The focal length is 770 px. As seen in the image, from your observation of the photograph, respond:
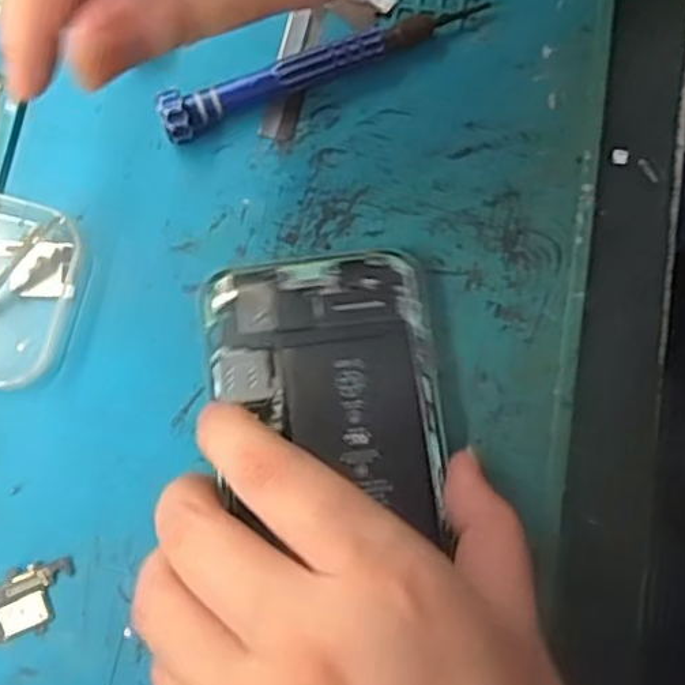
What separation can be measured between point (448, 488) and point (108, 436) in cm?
11.3

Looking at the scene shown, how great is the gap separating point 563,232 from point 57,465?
7.41 inches

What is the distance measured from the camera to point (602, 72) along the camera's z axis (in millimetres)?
284

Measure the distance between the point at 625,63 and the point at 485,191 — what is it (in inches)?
2.89

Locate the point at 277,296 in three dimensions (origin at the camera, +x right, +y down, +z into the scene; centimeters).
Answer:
(-2.2, -1.6, 26.1)

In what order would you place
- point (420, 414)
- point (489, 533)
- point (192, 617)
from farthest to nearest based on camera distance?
point (420, 414), point (489, 533), point (192, 617)

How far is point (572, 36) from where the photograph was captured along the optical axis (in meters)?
0.287

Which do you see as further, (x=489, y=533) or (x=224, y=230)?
(x=224, y=230)

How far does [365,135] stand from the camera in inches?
10.97

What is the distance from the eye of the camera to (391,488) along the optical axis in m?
0.243

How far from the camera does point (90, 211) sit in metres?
0.271

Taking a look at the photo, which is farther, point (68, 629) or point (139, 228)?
point (139, 228)

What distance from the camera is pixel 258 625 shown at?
174mm

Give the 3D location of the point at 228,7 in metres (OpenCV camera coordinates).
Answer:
(-0.028, -0.080, 0.186)

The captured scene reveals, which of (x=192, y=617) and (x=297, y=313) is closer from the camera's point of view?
(x=192, y=617)

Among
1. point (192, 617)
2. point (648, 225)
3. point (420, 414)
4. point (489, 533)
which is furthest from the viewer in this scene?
point (648, 225)

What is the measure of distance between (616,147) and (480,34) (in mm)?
64

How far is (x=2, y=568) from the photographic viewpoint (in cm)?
24.0

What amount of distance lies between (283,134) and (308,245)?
0.043m

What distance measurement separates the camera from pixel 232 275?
0.854 ft

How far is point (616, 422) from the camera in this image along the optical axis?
26.2cm

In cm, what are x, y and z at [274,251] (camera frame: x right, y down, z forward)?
(-2.4, -3.2, 26.9)

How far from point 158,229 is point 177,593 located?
5.28 inches
